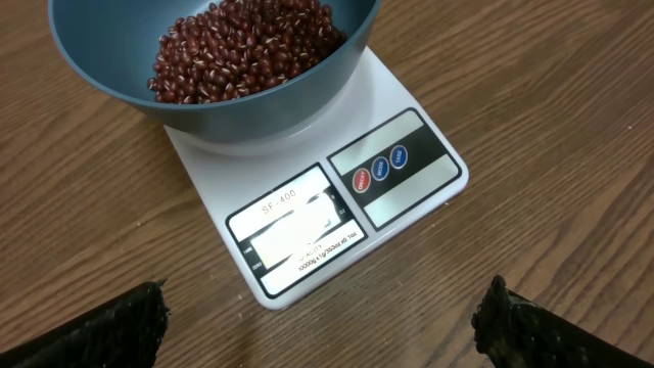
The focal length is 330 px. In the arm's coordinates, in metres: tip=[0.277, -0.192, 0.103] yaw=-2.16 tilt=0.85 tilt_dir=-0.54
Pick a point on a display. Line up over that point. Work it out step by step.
Display: at (296, 228)
Going straight down, the gripper lands at: (336, 313)
Gap right in the image ≈ -0.023 m
Gap up in the image ≈ 0.047 m
Image right, in the arm's axes = (cos(yaw), sin(yaw)) = (cos(-2.16), sin(-2.16)) = (-0.556, -0.831)
Image up, in the arm's axes = (-sin(yaw), cos(yaw)) = (0.831, -0.556)
Move = gap right × image right + gap up × image up = -0.023 × (-0.556, -0.831) + 0.047 × (0.831, -0.556) = (0.052, -0.007) m
New position = tip + move = (0.277, -0.192) + (0.052, -0.007) = (0.329, -0.199) m
Length of the move = √(0.052² + (-0.007)²) = 0.052 m
Lined up before moving (within 0.02 m)? 0.052 ≥ 0.02, so no
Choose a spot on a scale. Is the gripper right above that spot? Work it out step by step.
Scale: at (312, 192)
Going straight down, the gripper lands at: (336, 313)
Gap right in the image ≈ -0.015 m
Gap up in the image ≈ 0.069 m
Image right, in the arm's axes = (cos(yaw), sin(yaw)) = (cos(-2.16), sin(-2.16)) = (-0.556, -0.831)
Image up, in the arm's axes = (-sin(yaw), cos(yaw)) = (0.831, -0.556)
Move = gap right × image right + gap up × image up = -0.015 × (-0.556, -0.831) + 0.069 × (0.831, -0.556) = (0.066, -0.026) m
New position = tip + move = (0.277, -0.192) + (0.066, -0.026) = (0.343, -0.218) m
Length of the move = √(0.066² + (-0.026)²) = 0.071 m
Lined up (within 0.02 m)? 0.071 ≥ 0.02, so no
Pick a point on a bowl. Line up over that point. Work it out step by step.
Bowl: at (107, 31)
Going straight down, the gripper lands at: (336, 313)
Gap right in the image ≈ -0.128 m
Gap up in the image ≈ 0.147 m
Image right, in the arm's axes = (cos(yaw), sin(yaw)) = (cos(-2.16), sin(-2.16)) = (-0.556, -0.831)
Image up, in the arm's axes = (-sin(yaw), cos(yaw)) = (0.831, -0.556)
Move = gap right × image right + gap up × image up = -0.128 × (-0.556, -0.831) + 0.147 × (0.831, -0.556) = (0.193, 0.025) m
New position = tip + move = (0.277, -0.192) + (0.193, 0.025) = (0.470, -0.167) m
Length of the move = √(0.193² + 0.025²) = 0.195 m
Lined up before moving (within 0.02 m)? 0.195 ≥ 0.02, so no
